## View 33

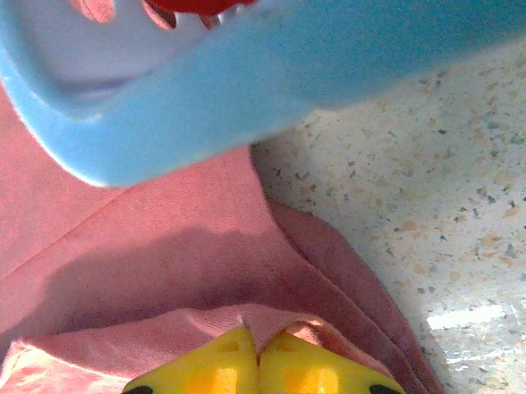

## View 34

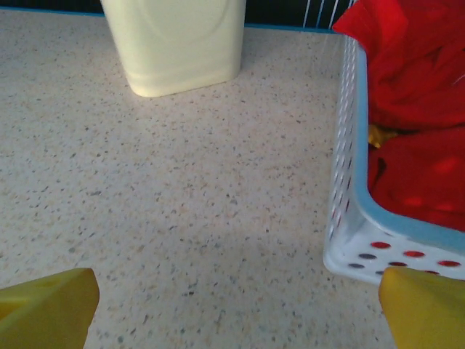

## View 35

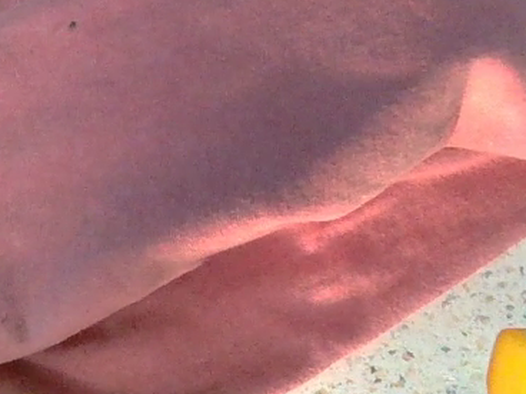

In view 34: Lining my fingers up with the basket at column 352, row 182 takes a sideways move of 4.8 centimeters right.
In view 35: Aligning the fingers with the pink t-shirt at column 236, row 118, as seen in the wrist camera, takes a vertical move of 1.2 centimeters up.
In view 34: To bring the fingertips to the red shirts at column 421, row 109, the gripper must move 11.0 centimeters right, 3.5 centimeters up and 10.0 centimeters forward.
